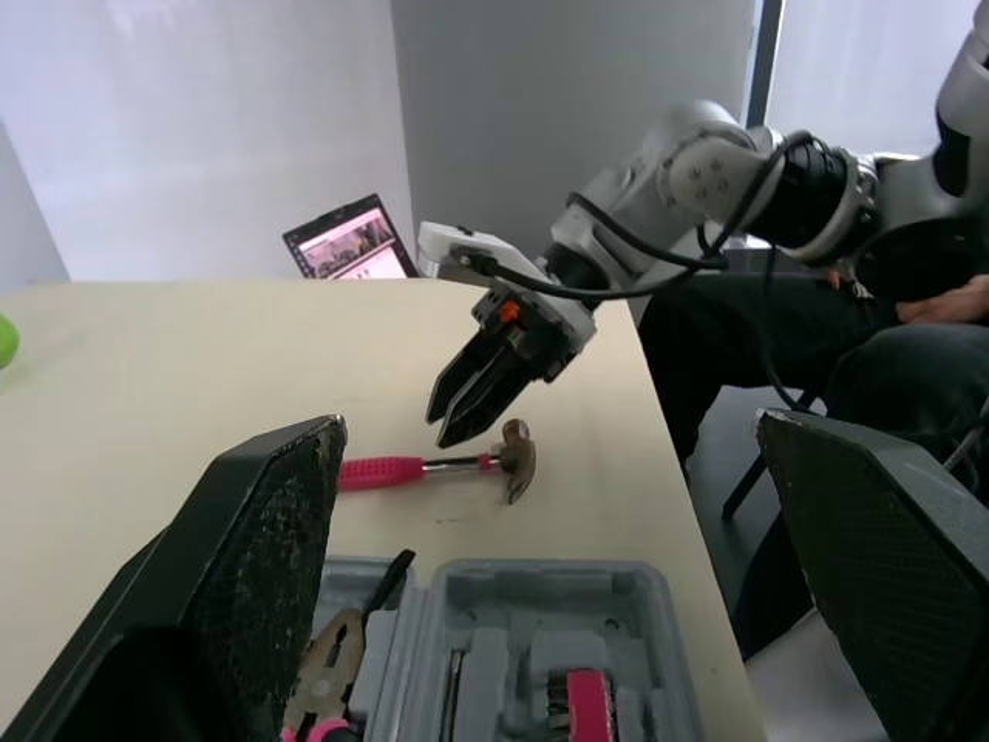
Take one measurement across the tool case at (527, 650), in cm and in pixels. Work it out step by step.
Actual span ≈ 14.1 cm
Opposite edges: (365, 650), (682, 650)
Span in pixels = 682 − 365 = 317 px
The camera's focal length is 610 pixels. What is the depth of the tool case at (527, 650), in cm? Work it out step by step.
Distance from the camera = focal length × actual span ÷ span in pixels = 610 × 14.1 ÷ 317 = 27.1 cm
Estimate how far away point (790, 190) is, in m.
0.325
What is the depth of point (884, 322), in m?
1.003
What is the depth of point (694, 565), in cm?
32.9
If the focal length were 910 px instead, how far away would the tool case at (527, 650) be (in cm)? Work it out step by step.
Distance from the camera = focal length × actual span ÷ span in pixels = 910 × 14.1 ÷ 317 = 40.5 cm
